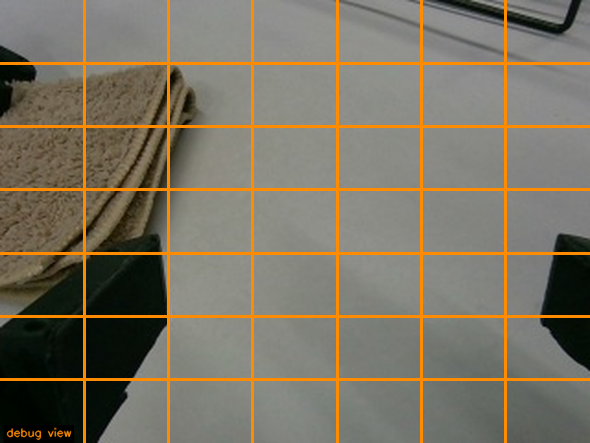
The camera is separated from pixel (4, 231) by 17.2 centimeters.
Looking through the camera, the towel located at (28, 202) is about 17.9 centimeters away.
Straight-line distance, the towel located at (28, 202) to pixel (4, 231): 1.5 centimeters.
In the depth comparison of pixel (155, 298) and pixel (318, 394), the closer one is pixel (155, 298).
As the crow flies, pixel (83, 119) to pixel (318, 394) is 17.6 centimeters.
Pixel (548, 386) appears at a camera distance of 11.1 centimeters.
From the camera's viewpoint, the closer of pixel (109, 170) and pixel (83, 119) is pixel (109, 170).
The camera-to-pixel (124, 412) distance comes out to 13.5 centimeters.
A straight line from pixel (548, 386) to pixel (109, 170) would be 18.1 centimeters long.
